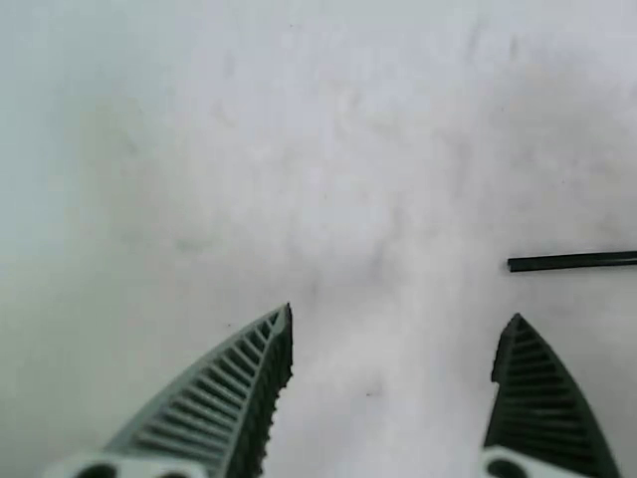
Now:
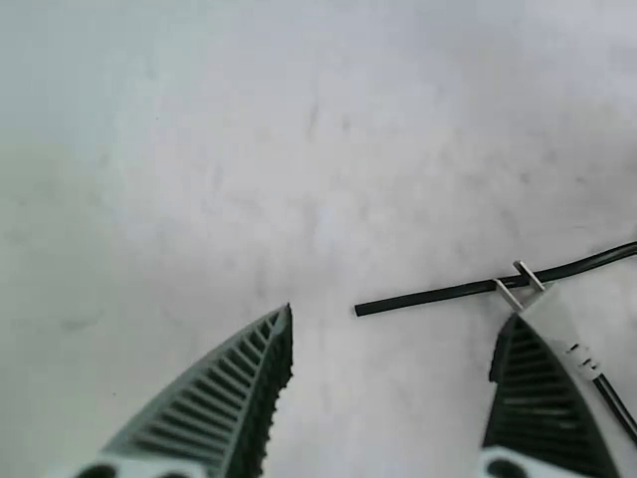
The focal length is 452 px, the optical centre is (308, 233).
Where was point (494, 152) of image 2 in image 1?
out of view
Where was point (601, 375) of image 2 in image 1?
out of view
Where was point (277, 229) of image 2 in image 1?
[421, 167]
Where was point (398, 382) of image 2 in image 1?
hidden
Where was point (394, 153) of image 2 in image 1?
[578, 89]
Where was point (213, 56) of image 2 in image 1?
out of view
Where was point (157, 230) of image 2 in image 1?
[282, 154]
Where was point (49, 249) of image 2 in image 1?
[160, 163]
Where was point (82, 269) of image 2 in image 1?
[195, 189]
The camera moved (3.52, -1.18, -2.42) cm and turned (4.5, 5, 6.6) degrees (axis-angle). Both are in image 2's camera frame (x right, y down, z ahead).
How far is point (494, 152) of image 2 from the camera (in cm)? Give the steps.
Match in image 1: out of view, so can't triangulate
Depth ≈ 18.4 cm
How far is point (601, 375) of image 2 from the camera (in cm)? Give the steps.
Match in image 1: out of view, so can't triangulate
Depth ≈ 17.1 cm
